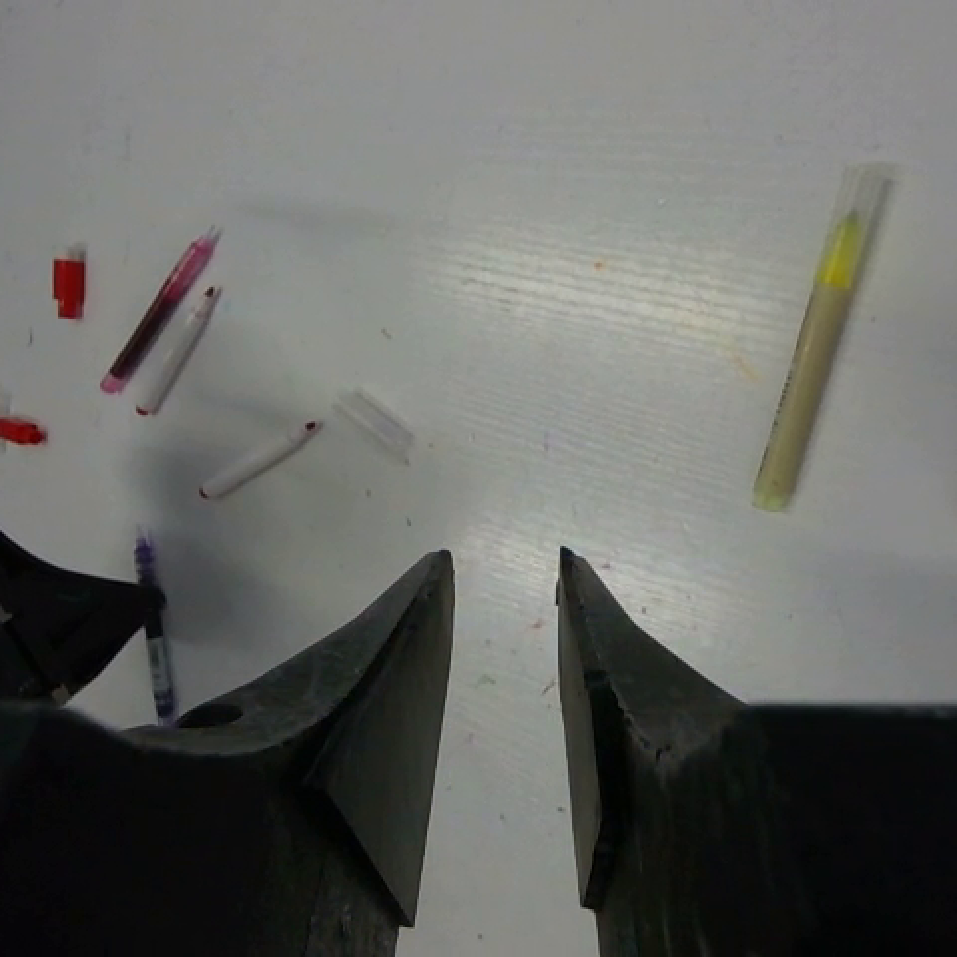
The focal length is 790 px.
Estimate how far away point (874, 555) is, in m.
0.27
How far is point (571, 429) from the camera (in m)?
0.32
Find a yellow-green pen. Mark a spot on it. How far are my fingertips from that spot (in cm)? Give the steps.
Where the fingertips would meet: at (501, 572), depth ≈ 14.9 cm
Yellow-green pen: at (866, 184), depth ≈ 26.3 cm
Forward = object depth − fingertip depth = 26.3 − 14.9 = 11.4 cm
Right of the fingertips ≈ 11.9 cm
Down from the fingertips ≈ -11.6 cm
Distance = √(forward² + right² + down²) = √(11.4² + 11.9² + (-11.6)²) = 20.2 cm
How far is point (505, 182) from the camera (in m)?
0.33
